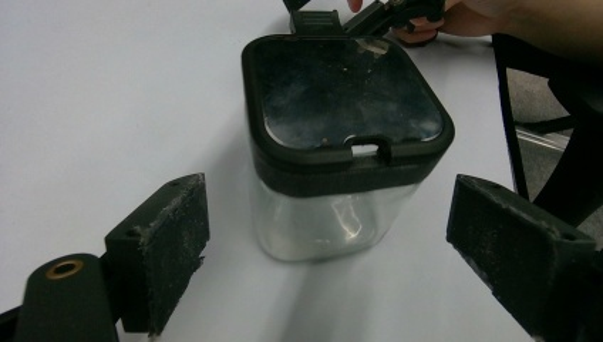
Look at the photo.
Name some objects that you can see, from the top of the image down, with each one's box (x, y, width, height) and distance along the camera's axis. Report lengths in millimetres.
1. black office chair: [492, 34, 111, 193]; 370 mm
2. clear jar with black lid: [243, 36, 211, 225]; 110 mm

